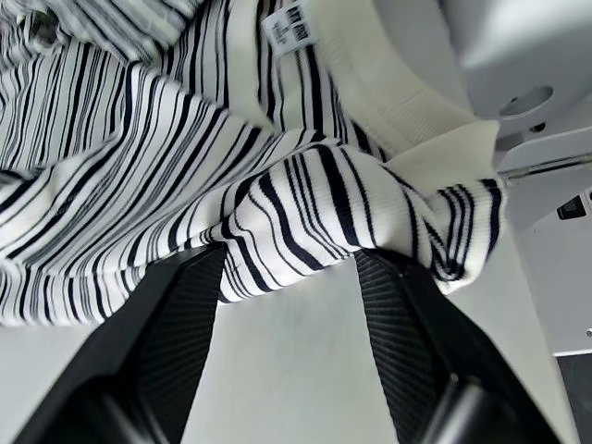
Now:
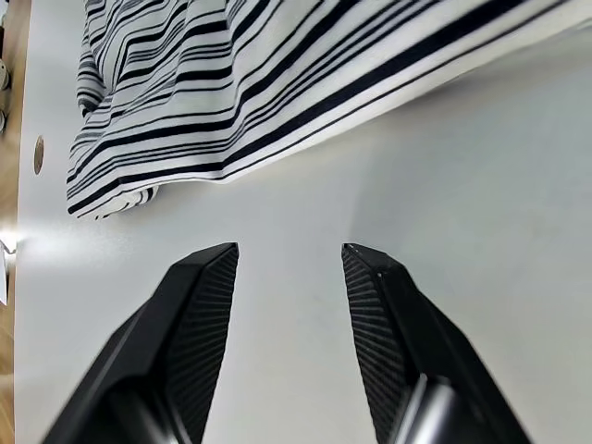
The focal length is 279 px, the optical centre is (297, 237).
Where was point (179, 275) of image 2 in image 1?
on the gripper
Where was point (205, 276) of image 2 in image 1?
on the gripper
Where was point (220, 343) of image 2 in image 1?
on the gripper
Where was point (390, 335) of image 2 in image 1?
on the gripper
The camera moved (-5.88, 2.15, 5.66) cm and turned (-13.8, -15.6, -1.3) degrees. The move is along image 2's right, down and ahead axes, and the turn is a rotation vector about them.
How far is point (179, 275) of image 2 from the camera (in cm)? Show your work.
Match in image 1: it moves with the camera, so can't triangulate
Estimated depth ≈ 6.8 cm
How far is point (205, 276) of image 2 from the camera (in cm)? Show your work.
Match in image 1: it moves with the camera, so can't triangulate
Estimated depth ≈ 6.9 cm
